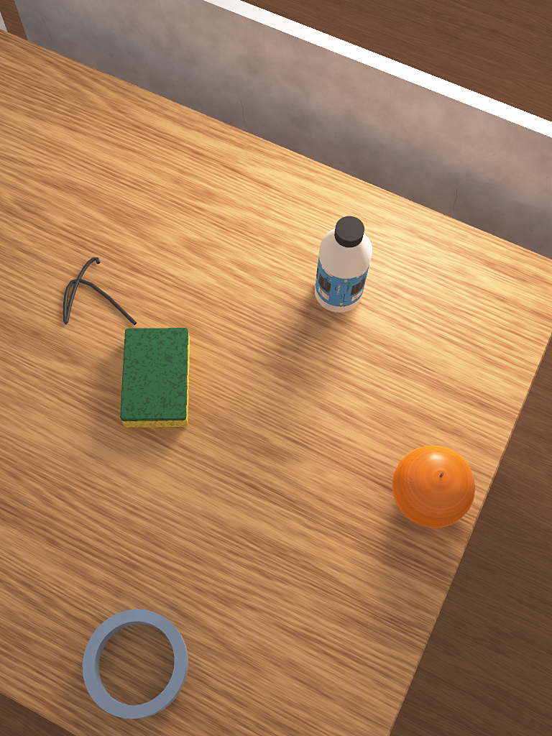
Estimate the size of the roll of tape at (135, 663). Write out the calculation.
Physical span ≈ 9.8 cm
Edge pixels: (96, 703), (173, 626)
Span in pixels = √((173 - 96)² + (703 - 626)²) = 109 px
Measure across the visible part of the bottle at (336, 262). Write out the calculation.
Physical span ≈ 5.5 cm
Edge pixels: (318, 258), (368, 269)
Span in pixels = √((368 - 318)² + (269 - 258)²) = 51 px
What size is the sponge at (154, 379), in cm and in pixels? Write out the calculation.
Physical span ≈ 11.1 cm
Edge pixels: (154, 426), (156, 328)
Span in pixels = √((156 - 154)² + (426 - 328)²) = 98 px
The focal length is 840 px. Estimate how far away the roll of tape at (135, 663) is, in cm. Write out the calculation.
Depth = focal length · physical span / span in pixels = 840 · 9.8 / 109 = 75.5 cm
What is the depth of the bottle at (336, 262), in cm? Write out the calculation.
Depth = focal length · physical span / span in pixels = 840 · 5.5 / 51 = 90.6 cm
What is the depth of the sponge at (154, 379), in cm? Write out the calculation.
Depth = focal length · physical span / span in pixels = 840 · 11.1 / 98 = 95.1 cm
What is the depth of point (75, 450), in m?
0.909
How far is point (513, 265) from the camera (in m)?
1.007
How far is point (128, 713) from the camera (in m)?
0.786
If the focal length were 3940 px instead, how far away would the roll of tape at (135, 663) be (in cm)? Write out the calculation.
Depth = focal length · physical span / span in pixels = 3940 · 9.8 / 109 = 354.2 cm
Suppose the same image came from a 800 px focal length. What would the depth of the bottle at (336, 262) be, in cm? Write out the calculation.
Depth = focal length · physical span / span in pixels = 800 · 5.5 / 51 = 86.3 cm
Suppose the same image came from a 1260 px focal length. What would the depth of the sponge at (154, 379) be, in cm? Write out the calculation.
Depth = focal length · physical span / span in pixels = 1260 · 11.1 / 98 = 142.7 cm
